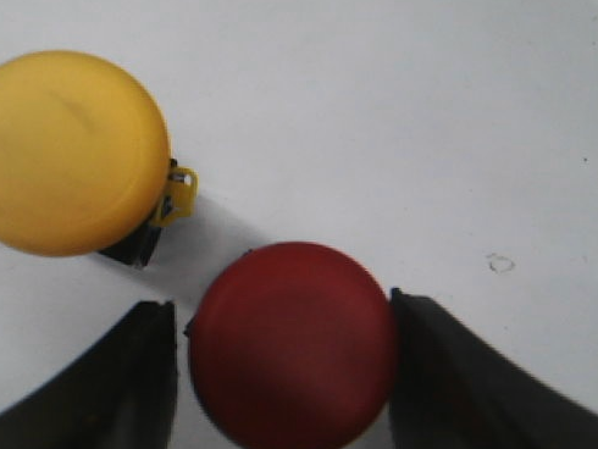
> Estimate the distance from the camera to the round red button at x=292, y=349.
10.6 centimetres
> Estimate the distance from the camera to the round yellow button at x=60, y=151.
10.4 centimetres
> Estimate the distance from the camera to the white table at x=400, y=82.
20.0 centimetres
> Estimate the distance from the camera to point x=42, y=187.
10.3 centimetres
